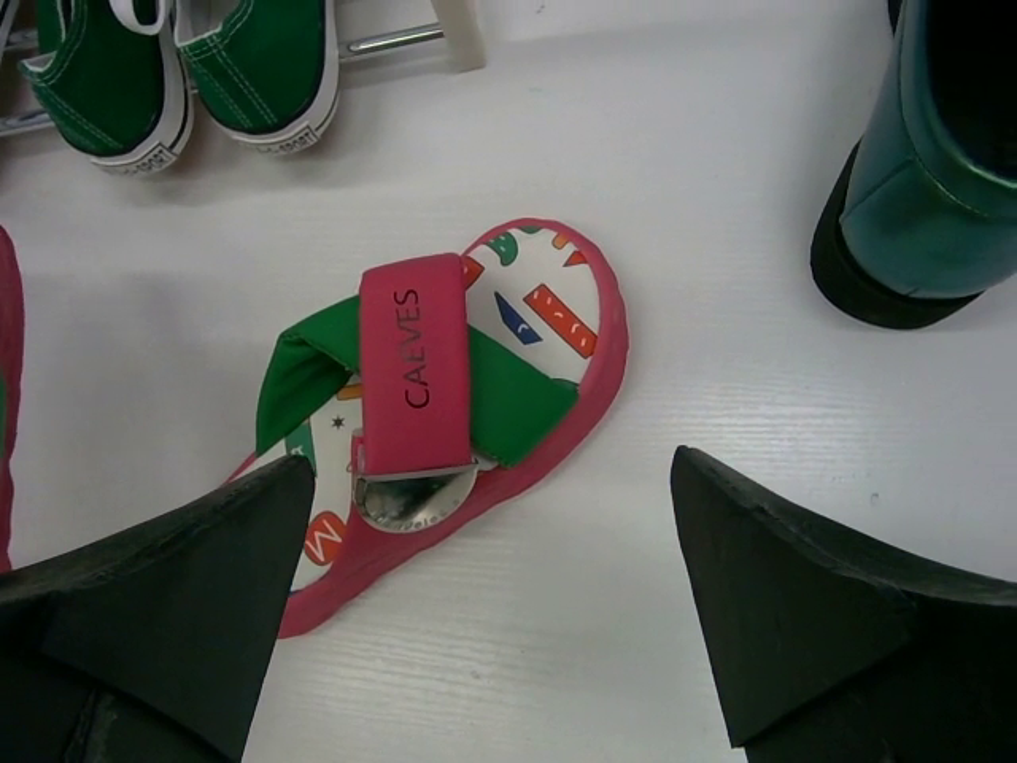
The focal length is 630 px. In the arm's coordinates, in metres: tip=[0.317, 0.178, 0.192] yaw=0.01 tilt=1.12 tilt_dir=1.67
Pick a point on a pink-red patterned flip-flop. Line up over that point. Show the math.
Pink-red patterned flip-flop: at (433, 393)
Where the gripper would land: (564, 502)
Gap right in the image ~ -0.042 m
Gap up in the image ~ 0.038 m
Image right, in the arm's axes = (cos(yaw), sin(yaw)) = (cos(0.01), sin(0.01)) = (1.000, 0.010)
Image up, in the arm's axes = (-sin(yaw), cos(yaw)) = (-0.010, 1.000)
Move = gap right * image right + gap up * image up = -0.042 * (1.000, 0.010) + 0.038 * (-0.010, 1.000) = (-0.042, 0.038) m
Goal = tip + move = (0.317, 0.178) + (-0.042, 0.038) = (0.275, 0.216) m
Length of the move = sqrt((-0.042)**2 + 0.038**2) = 0.057 m
Lined up before the move (within 0.02 m)? 0.057 >= 0.02, so no
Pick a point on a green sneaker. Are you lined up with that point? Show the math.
Green sneaker: at (262, 59)
Where the gripper would land: (564, 502)
Gap right in the image ~ -0.123 m
Gap up in the image ~ 0.198 m
Image right, in the arm's axes = (cos(yaw), sin(yaw)) = (cos(0.01), sin(0.01)) = (1.000, 0.010)
Image up, in the arm's axes = (-sin(yaw), cos(yaw)) = (-0.010, 1.000)
Move = gap right * image right + gap up * image up = -0.123 * (1.000, 0.010) + 0.198 * (-0.010, 1.000) = (-0.125, 0.197) m
Goal = tip + move = (0.317, 0.178) + (-0.125, 0.197) = (0.192, 0.375) m
Length of the move = sqrt((-0.125)**2 + 0.197**2) = 0.233 m
Lined up (within 0.02 m)? 0.233 >= 0.02, so no
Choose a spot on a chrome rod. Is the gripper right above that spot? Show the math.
Chrome rod: at (383, 43)
Where the gripper would land: (564, 502)
Gap right in the image ~ -0.089 m
Gap up in the image ~ 0.250 m
Image right, in the arm's axes = (cos(yaw), sin(yaw)) = (cos(0.01), sin(0.01)) = (1.000, 0.010)
Image up, in the arm's axes = (-sin(yaw), cos(yaw)) = (-0.010, 1.000)
Move = gap right * image right + gap up * image up = -0.089 * (1.000, 0.010) + 0.250 * (-0.010, 1.000) = (-0.091, 0.249) m
Goal = tip + move = (0.317, 0.178) + (-0.091, 0.249) = (0.226, 0.427) m
Length of the move = sqrt((-0.091)**2 + 0.249**2) = 0.265 m
Lined up (within 0.02 m)? 0.265 >= 0.02, so no
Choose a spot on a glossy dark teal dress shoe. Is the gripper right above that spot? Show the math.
Glossy dark teal dress shoe: at (916, 234)
Where the gripper would land: (564, 502)
Gap right in the image ~ 0.143 m
Gap up in the image ~ 0.092 m
Image right, in the arm's axes = (cos(yaw), sin(yaw)) = (cos(0.01), sin(0.01)) = (1.000, 0.010)
Image up, in the arm's axes = (-sin(yaw), cos(yaw)) = (-0.010, 1.000)
Move = gap right * image right + gap up * image up = 0.143 * (1.000, 0.010) + 0.092 * (-0.010, 1.000) = (0.142, 0.093) m
Goal = tip + move = (0.317, 0.178) + (0.142, 0.093) = (0.459, 0.271) m
Length of the move = sqrt(0.142**2 + 0.093**2) = 0.170 m
Lined up (within 0.02 m)? 0.170 >= 0.02, so no
